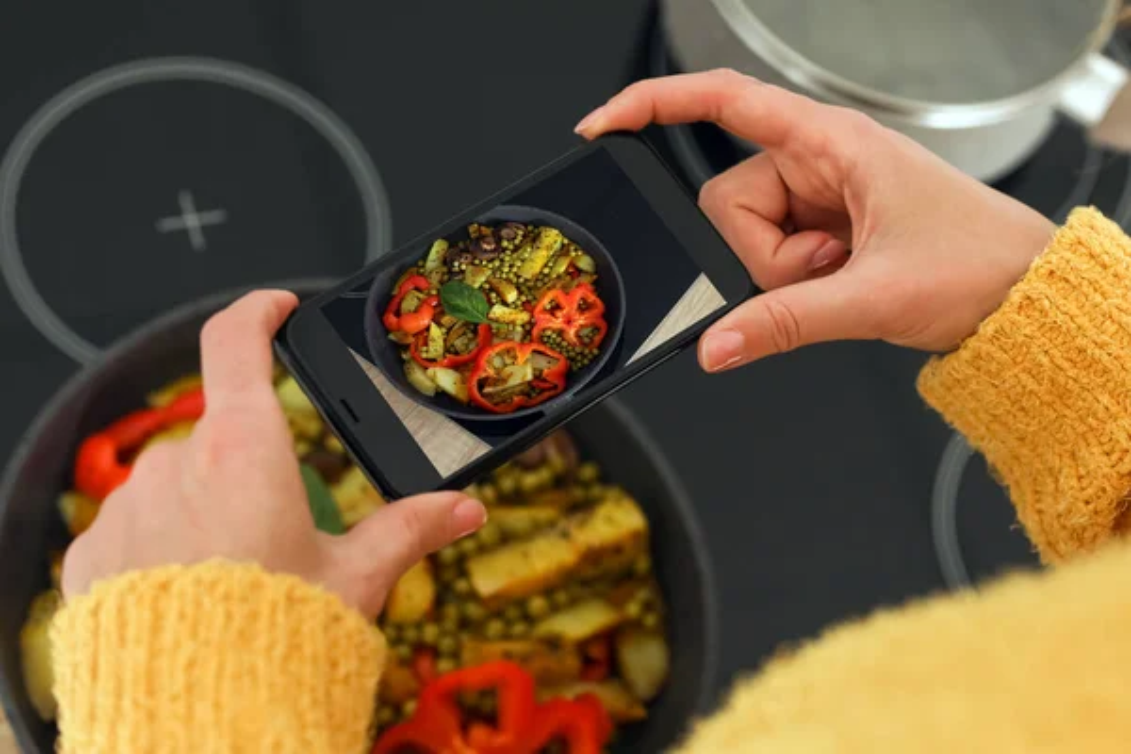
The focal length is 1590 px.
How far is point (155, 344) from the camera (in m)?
0.584
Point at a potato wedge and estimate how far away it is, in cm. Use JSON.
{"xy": [562, 551], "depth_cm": 60.6}
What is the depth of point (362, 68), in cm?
64.9
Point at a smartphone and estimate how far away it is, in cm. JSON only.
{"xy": [513, 315], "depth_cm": 53.0}
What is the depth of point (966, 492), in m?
0.641
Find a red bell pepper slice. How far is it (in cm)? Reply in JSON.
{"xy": [127, 440], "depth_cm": 59.4}
